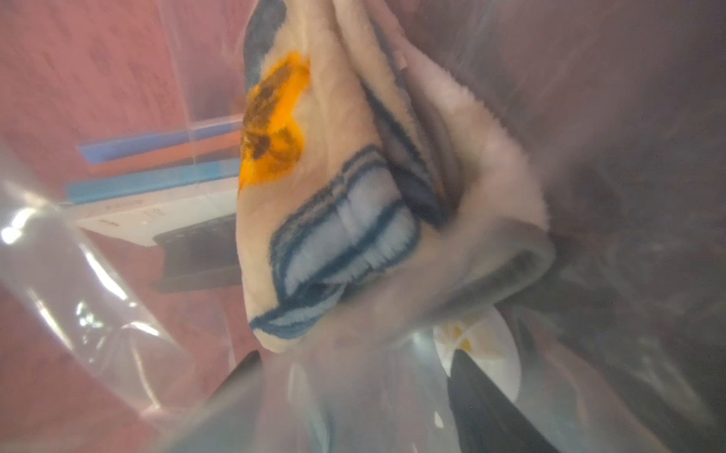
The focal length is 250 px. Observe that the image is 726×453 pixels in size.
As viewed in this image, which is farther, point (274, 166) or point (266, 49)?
point (266, 49)

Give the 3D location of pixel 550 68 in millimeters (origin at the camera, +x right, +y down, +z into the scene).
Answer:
(71, -53, 94)

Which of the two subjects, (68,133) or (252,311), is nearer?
(252,311)

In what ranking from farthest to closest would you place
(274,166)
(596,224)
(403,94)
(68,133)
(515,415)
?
(68,133) > (274,166) > (403,94) > (596,224) > (515,415)

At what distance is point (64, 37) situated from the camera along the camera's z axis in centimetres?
35.8

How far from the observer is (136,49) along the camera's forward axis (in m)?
0.390

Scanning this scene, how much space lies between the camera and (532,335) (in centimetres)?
10.6

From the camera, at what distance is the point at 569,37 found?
88 mm

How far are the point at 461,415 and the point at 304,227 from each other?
0.080 m

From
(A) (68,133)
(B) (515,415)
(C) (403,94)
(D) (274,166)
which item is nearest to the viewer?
(B) (515,415)

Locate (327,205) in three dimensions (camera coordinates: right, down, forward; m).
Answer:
(-0.012, -0.006, 0.097)

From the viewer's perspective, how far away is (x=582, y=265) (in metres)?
0.088

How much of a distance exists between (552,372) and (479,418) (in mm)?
52

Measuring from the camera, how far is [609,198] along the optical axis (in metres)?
0.081

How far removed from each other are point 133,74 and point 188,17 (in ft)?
0.458

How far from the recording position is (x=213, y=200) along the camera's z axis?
37.1cm

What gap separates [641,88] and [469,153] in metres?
0.048

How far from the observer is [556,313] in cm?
9.7

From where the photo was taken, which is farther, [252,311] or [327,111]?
[252,311]

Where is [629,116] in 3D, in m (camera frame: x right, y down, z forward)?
(0.081, -0.029, 0.075)

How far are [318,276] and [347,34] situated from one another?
0.104 m

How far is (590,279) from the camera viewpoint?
8.7cm

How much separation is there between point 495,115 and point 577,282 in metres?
0.072
